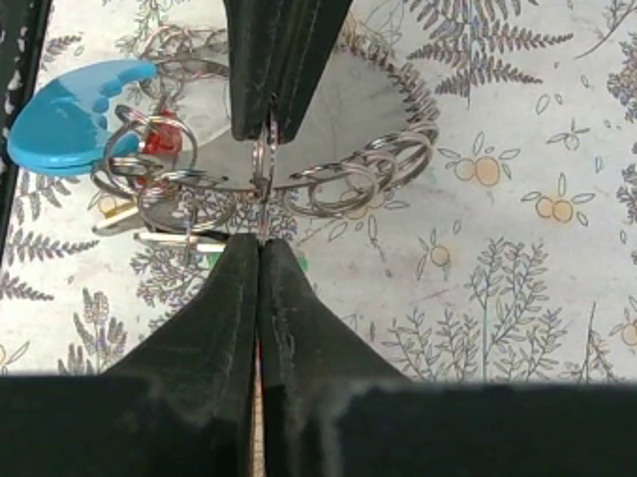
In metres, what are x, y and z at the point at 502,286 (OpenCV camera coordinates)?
(0.076, 0.019, 0.315)

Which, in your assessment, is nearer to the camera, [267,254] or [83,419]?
[83,419]

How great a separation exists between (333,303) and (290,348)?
0.699ft

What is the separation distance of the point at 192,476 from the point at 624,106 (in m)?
0.328

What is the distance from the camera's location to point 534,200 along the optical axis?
1.055 ft

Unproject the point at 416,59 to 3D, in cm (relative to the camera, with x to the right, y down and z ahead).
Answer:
(4.3, -7.9, 32.1)

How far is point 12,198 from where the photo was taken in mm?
290

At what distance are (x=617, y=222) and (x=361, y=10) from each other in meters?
0.144

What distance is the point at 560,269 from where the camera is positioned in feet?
1.049

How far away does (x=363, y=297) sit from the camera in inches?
12.05

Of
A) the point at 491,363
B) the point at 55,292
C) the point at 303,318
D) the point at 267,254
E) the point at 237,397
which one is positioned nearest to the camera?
the point at 237,397

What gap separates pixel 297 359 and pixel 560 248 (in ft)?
0.840

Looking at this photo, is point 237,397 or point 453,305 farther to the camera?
point 453,305

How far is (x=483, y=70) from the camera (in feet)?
1.066

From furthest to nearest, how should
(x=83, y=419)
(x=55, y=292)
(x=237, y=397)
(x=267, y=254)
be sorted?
1. (x=55, y=292)
2. (x=267, y=254)
3. (x=237, y=397)
4. (x=83, y=419)

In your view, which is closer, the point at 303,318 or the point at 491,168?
the point at 303,318

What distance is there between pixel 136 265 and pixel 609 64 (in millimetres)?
227

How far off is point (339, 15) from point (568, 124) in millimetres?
221

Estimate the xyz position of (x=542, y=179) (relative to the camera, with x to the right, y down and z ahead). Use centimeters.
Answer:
(9.6, -2.6, 32.3)

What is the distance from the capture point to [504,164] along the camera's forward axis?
1.054 feet

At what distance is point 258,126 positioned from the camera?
15.0 cm

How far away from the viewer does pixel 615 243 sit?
0.324m

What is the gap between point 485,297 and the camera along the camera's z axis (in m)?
0.313
